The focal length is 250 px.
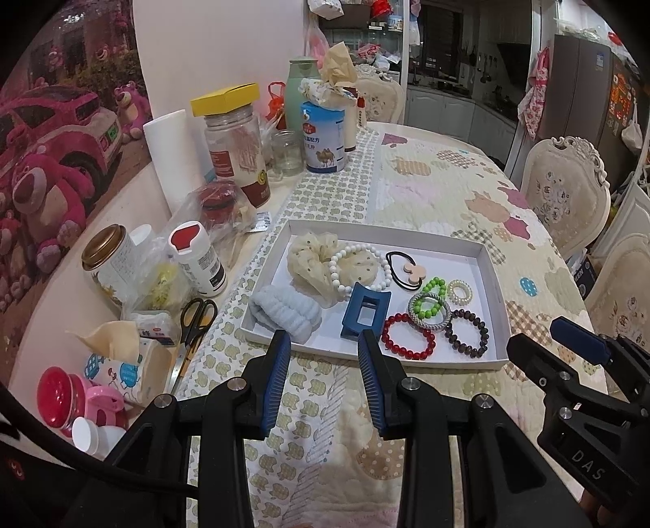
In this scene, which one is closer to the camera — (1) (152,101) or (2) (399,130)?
(1) (152,101)

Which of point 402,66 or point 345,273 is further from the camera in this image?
point 402,66

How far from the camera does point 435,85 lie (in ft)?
8.168

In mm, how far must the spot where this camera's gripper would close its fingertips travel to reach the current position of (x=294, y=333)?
154

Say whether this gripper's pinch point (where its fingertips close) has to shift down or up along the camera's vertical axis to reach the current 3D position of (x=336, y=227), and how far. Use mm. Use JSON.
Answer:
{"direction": "up", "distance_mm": 108}

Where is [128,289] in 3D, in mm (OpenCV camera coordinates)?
(-262, 23, 258)

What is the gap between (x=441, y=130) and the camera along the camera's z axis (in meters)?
2.664

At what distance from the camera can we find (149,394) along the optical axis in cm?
22.3

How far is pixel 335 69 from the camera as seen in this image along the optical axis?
0.387m

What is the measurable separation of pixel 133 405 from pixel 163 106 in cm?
49.9

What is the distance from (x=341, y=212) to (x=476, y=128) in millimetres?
3154

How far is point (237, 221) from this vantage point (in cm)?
39.8

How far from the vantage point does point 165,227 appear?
0.309 metres

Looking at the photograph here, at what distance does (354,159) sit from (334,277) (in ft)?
1.445

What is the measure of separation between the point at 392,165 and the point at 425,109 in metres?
2.867

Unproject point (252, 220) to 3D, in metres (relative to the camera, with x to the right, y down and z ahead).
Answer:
(-0.132, -0.095, 0.436)

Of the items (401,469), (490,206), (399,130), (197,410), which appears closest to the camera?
(197,410)

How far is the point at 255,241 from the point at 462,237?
0.379 metres

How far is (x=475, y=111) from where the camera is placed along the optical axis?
2.260 metres

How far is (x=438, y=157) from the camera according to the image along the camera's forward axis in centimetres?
65.2

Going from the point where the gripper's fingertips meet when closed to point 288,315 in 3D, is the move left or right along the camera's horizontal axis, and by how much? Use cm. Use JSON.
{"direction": "left", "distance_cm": 4.1}

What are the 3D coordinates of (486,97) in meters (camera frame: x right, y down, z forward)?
(2.201, -2.401, 2.233)

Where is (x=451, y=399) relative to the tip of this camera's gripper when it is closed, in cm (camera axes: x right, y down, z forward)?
(4.6, 1.1, -5.7)

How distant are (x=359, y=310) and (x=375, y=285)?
0.068 m

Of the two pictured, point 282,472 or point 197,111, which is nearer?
point 282,472

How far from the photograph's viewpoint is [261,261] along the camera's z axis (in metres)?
0.390

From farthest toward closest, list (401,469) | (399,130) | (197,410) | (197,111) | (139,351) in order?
1. (399,130)
2. (197,111)
3. (139,351)
4. (401,469)
5. (197,410)
